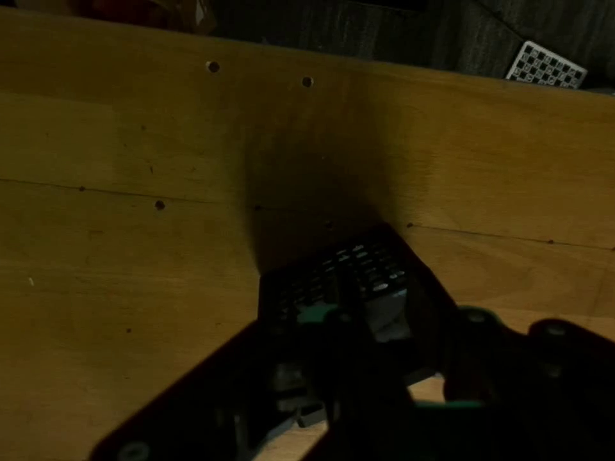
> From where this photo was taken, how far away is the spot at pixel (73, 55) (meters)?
0.387 meters
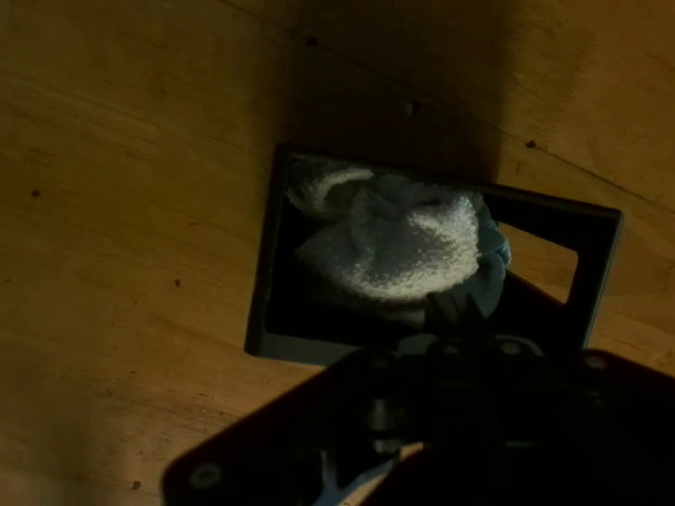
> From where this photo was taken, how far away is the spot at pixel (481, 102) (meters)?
0.307 meters
